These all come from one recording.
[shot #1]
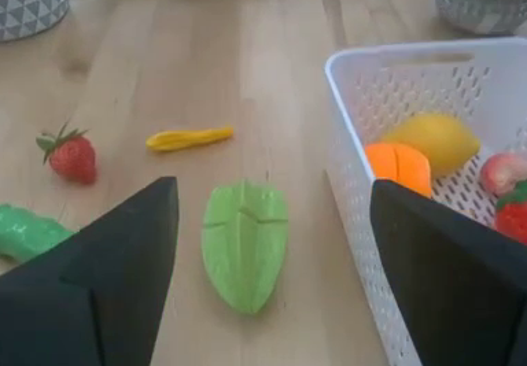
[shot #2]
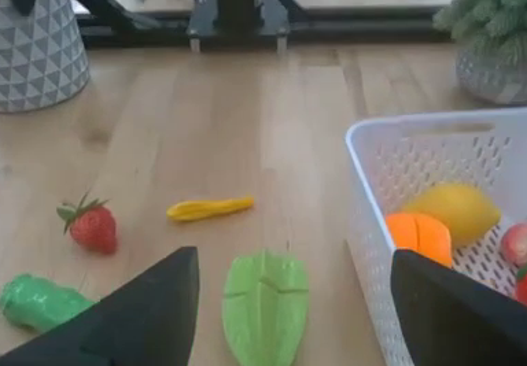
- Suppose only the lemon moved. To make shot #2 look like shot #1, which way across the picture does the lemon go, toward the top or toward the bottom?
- Toward the top
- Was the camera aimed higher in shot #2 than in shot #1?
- Yes
